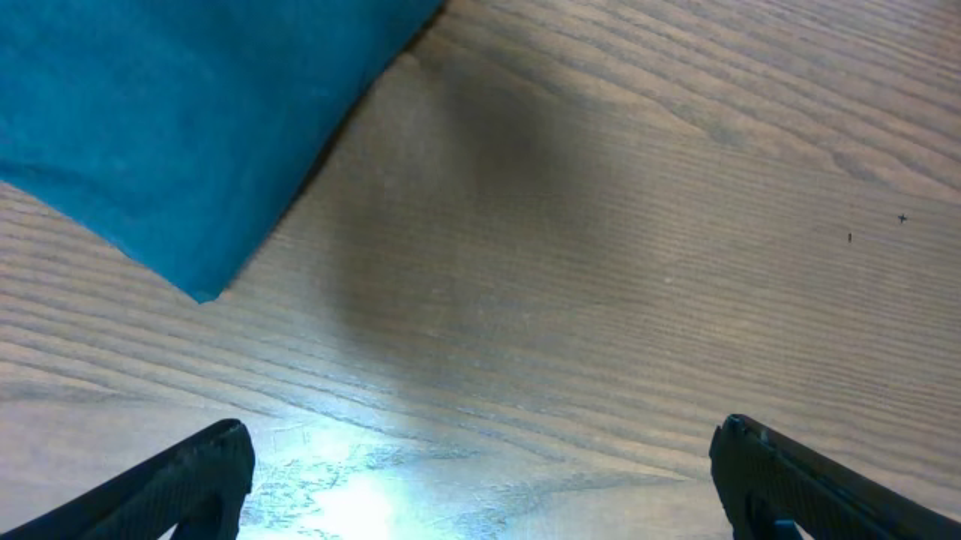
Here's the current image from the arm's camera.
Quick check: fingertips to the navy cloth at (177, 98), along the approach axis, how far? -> 10.5 centimetres
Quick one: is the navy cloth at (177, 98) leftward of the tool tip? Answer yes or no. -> Yes
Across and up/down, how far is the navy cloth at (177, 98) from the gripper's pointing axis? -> 10.5 centimetres to the left, 5.2 centimetres up
